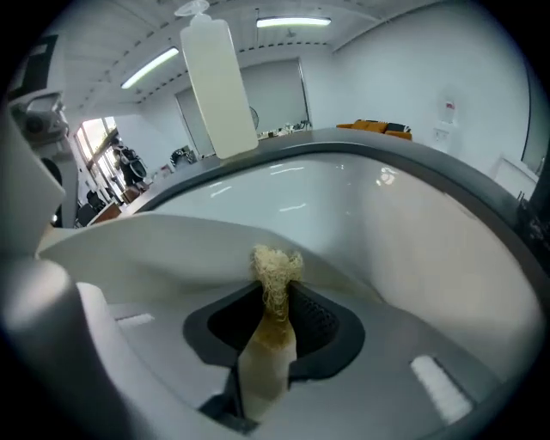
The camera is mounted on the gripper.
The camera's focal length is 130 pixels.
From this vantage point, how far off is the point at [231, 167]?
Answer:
15.0cm
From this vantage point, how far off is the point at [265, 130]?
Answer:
327.1cm
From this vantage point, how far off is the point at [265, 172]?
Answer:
15.0cm
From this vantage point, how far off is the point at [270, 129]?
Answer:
326.8cm
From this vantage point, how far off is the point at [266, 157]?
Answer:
14.9cm
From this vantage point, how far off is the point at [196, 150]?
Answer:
330.9cm
